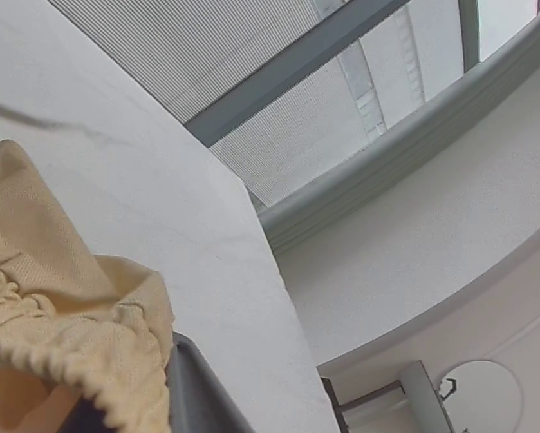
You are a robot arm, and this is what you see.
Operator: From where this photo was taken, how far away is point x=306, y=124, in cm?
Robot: Approx. 166.7cm
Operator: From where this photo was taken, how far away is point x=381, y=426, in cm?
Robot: Approx. 239.8cm
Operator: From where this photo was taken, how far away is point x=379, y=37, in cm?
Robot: Approx. 146.0cm
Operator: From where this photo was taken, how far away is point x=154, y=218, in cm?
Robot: Approx. 66.3cm
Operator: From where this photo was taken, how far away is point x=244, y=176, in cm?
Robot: Approx. 175.8cm
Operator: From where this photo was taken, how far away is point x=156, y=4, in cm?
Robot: Approx. 99.9cm
